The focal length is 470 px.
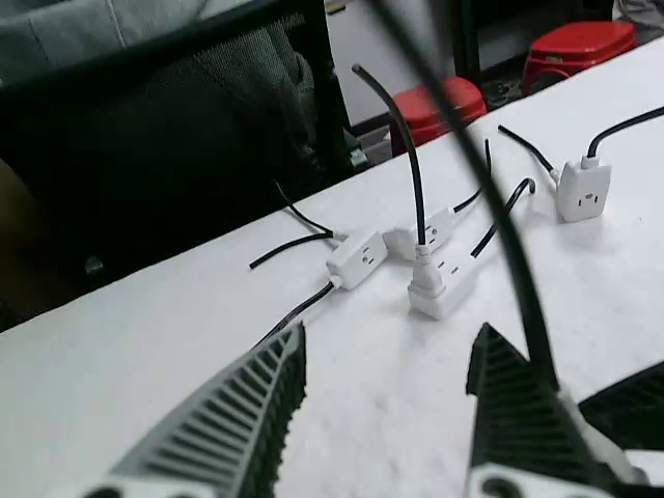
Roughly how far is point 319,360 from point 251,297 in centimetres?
8.0

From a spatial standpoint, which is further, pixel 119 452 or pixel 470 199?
pixel 470 199

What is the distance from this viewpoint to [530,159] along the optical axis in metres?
0.38

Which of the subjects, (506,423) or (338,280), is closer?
(506,423)

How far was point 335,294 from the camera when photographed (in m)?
0.32

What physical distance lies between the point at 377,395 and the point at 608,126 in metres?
0.30

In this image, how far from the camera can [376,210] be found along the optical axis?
377mm

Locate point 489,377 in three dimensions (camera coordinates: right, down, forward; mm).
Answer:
(35, 28, 100)

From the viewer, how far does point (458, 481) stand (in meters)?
0.22

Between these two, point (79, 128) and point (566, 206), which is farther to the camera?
point (79, 128)

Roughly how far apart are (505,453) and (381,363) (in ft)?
0.64

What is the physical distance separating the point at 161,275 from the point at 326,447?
0.21m

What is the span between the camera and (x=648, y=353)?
0.786 ft

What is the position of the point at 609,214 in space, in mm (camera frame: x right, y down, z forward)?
(191, -19, 314)

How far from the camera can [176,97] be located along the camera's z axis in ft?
1.77

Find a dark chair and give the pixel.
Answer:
[175,125]

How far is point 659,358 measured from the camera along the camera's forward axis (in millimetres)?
236

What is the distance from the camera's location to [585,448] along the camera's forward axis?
0.08m
